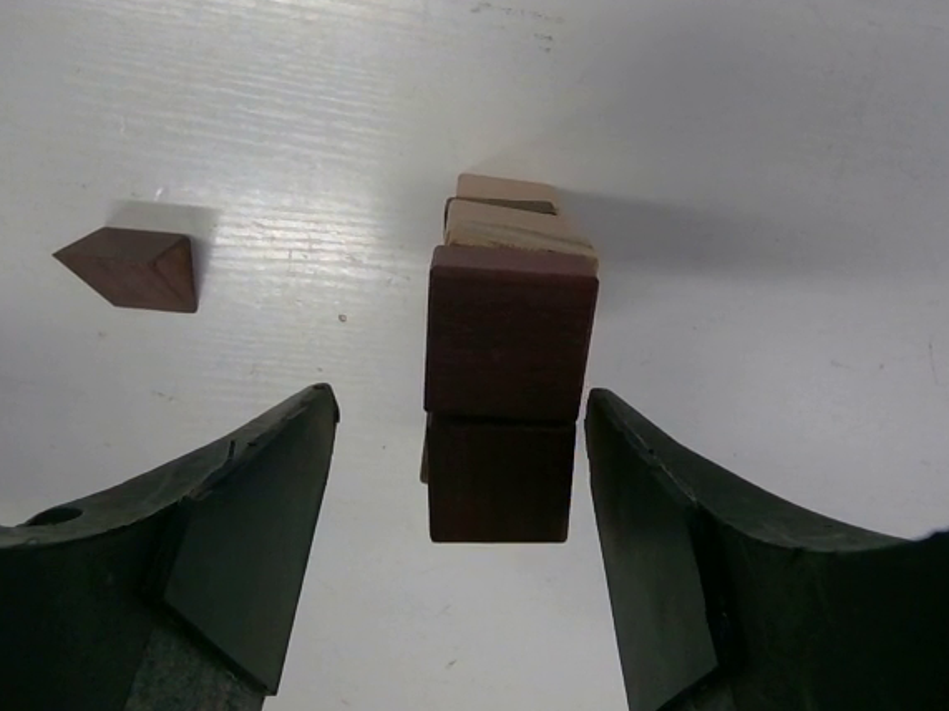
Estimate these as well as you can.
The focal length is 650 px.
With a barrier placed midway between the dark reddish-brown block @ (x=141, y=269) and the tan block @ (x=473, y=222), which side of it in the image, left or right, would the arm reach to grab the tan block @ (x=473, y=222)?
right
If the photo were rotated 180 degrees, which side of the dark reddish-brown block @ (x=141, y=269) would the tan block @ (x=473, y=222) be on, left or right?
left
